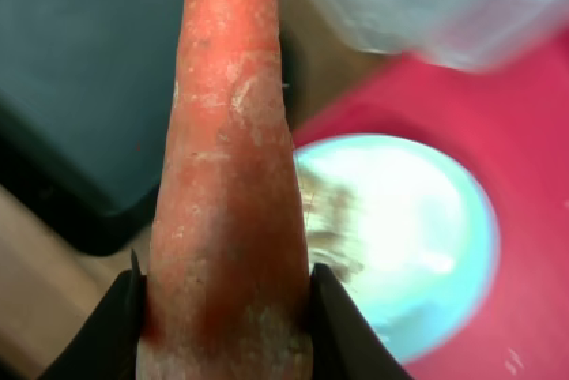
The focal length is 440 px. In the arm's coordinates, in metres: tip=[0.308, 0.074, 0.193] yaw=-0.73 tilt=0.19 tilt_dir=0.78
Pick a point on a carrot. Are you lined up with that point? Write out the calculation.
Carrot: at (229, 268)
Where the gripper would land: (224, 292)
Offset right in the image ≈ 0.001 m
Offset up in the image ≈ 0.013 m
Image right, in the arm's axes = (cos(yaw), sin(yaw)) = (cos(-0.73), sin(-0.73)) = (0.745, -0.667)
Image up, in the arm's axes = (-sin(yaw), cos(yaw)) = (0.667, 0.745)
Move = offset right × image right + offset up × image up = 0.001 × (0.745, -0.667) + 0.013 × (0.667, 0.745) = (0.009, 0.009) m
Goal = tip + move = (0.308, 0.074) + (0.009, 0.009) = (0.317, 0.083) m
Length of the move = √(0.009² + 0.009²) = 0.013 m
Lined up (within 0.02 m)? 0.013 < 0.02, so yes
